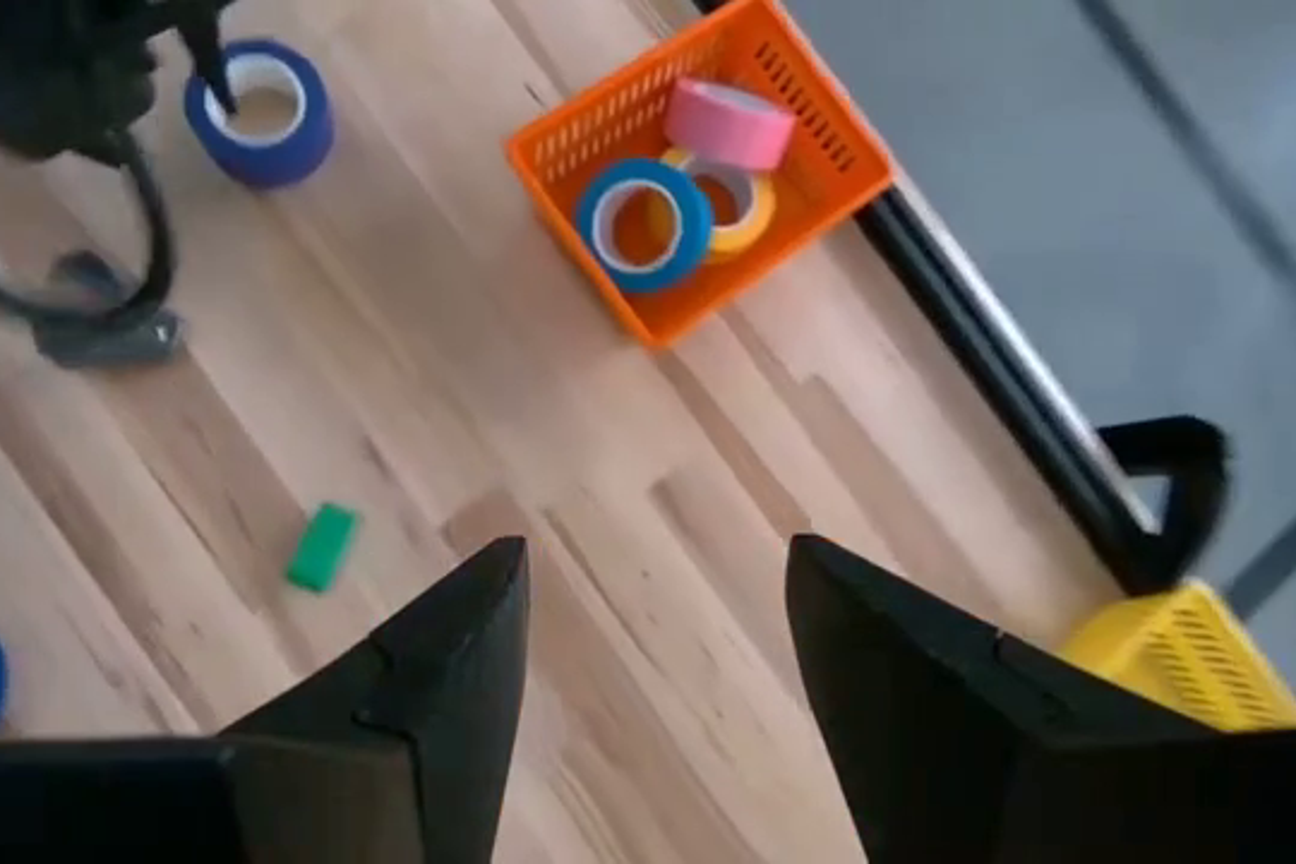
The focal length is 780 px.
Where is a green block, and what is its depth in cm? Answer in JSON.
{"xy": [332, 526], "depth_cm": 34.3}
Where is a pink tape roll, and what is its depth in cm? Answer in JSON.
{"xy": [728, 123], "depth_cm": 35.8}
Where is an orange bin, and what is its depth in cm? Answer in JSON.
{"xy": [742, 49], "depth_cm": 38.7}
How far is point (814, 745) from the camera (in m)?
0.38
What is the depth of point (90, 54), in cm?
20.8
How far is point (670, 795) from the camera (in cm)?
36.8
